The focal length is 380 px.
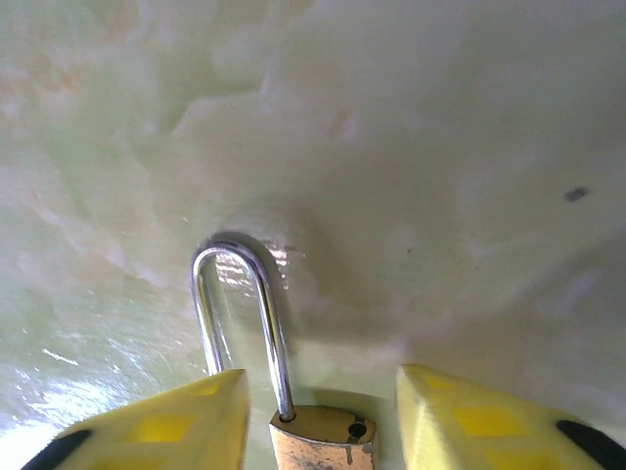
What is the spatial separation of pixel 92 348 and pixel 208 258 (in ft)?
0.23

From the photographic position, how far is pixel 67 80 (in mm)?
98

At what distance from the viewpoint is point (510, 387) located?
91mm

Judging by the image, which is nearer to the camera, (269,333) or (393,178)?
(393,178)

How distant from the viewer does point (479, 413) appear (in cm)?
7.1

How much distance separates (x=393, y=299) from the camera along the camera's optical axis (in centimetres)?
9.2

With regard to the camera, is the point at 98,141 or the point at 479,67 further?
the point at 98,141

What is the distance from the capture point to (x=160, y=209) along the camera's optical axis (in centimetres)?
10.4

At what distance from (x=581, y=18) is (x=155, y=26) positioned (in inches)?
3.31

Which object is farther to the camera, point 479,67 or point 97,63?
point 97,63

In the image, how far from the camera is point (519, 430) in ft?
0.21

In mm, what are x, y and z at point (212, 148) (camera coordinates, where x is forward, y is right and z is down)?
(92, -25, -21)

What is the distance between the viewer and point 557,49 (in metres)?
0.07

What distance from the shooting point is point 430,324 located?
92mm

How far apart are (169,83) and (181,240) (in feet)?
0.13

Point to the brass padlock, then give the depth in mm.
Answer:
(321, 441), 102 mm

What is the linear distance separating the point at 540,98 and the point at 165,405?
90 mm

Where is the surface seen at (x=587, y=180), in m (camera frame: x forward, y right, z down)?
(0.070, 0.051, -0.010)
